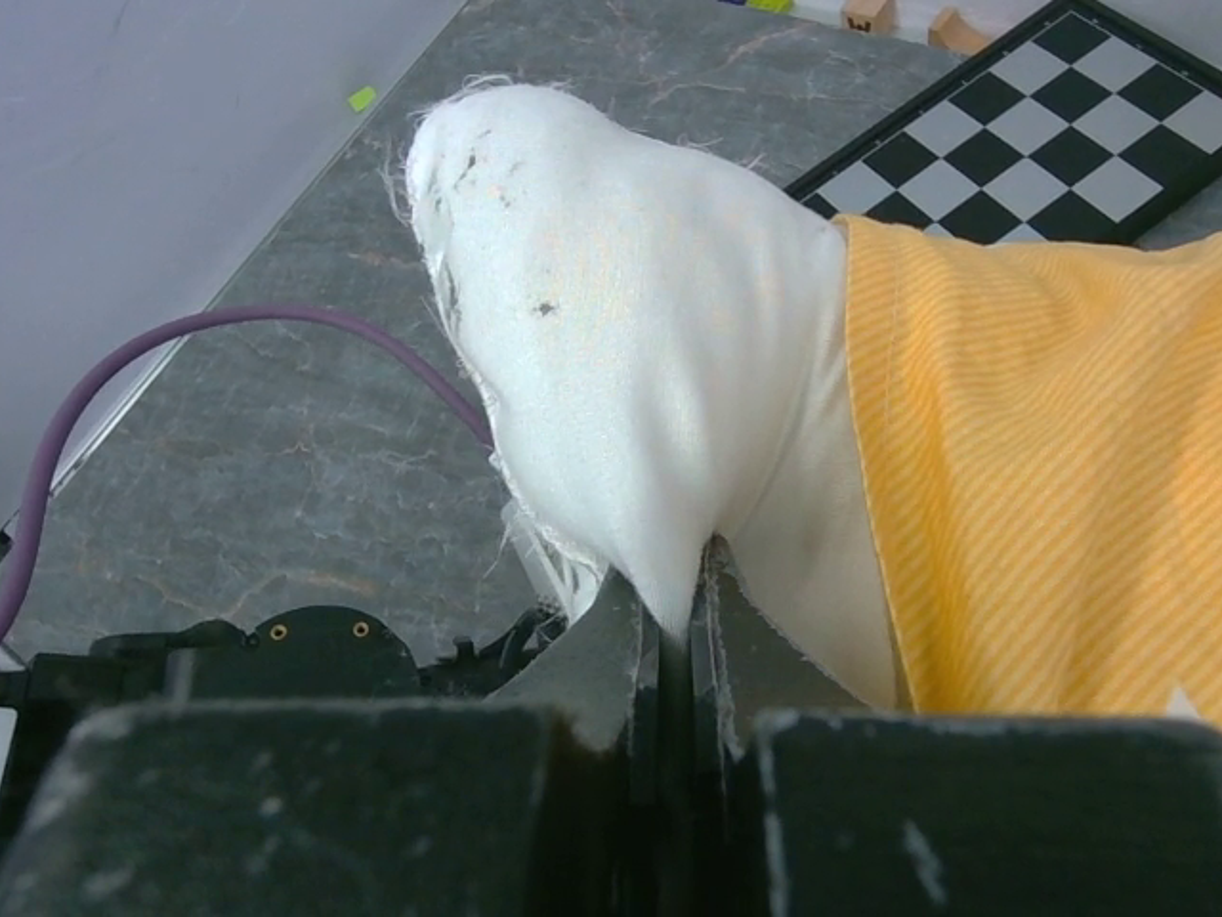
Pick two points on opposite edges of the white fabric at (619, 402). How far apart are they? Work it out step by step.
Real size ~ 6.3 cm
Endpoints: (489, 418), (844, 375)
Size in pixels = sqrt((844 - 489)**2 + (418 - 375)**2) = 358 px
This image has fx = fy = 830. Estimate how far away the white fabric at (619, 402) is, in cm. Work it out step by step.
Depth = focal length * real size / size in pixels = 830 * 6.3 / 358 = 14.6 cm
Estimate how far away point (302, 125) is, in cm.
75.2
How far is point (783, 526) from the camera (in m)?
0.145
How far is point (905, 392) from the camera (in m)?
0.152
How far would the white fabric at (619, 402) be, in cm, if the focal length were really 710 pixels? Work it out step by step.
Depth = focal length * real size / size in pixels = 710 * 6.3 / 358 = 12.5 cm
